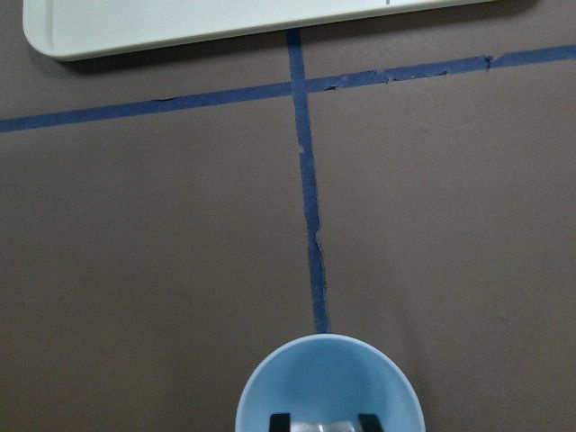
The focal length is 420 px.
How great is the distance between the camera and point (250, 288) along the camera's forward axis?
0.869 ft

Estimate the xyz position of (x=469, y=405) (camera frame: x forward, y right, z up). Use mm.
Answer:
(241, 105, -111)

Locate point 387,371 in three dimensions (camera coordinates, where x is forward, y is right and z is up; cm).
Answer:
(18.5, 4.4, -7.0)

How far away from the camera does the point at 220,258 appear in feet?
0.886

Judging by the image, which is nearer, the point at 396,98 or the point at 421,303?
the point at 421,303

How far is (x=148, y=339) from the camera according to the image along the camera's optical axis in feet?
0.870

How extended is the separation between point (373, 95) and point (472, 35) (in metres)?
0.079

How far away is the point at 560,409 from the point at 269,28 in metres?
0.298

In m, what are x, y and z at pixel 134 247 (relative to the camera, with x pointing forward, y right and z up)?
(0.277, -0.103, -0.022)

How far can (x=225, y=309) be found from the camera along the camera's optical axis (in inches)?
10.40

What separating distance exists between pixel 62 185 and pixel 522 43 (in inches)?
12.84

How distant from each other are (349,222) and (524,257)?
0.352 ft

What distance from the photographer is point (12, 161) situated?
295 millimetres

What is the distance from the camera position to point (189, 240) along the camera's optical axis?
0.899ft

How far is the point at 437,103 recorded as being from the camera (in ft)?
0.899

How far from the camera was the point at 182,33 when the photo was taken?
0.958ft

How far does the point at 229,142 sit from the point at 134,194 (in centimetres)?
7.3

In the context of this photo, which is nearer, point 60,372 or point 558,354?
point 558,354

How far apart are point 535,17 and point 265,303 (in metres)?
0.262

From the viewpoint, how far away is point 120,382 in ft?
0.861
